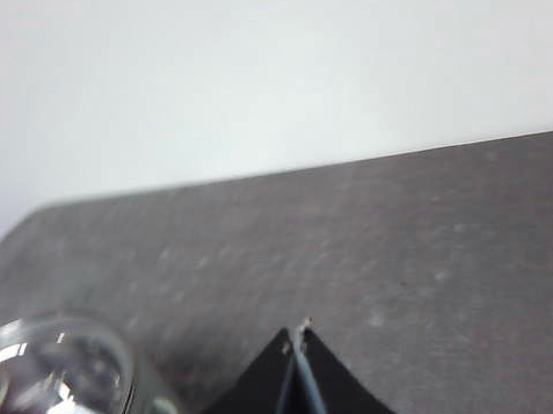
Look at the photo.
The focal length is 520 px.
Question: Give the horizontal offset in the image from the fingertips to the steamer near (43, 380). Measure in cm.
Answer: 23.6 cm left.

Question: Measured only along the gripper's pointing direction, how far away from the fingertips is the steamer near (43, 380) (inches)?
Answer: 11.7 in.

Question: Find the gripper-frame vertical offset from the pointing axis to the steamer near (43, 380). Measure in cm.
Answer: 22.8 cm down.

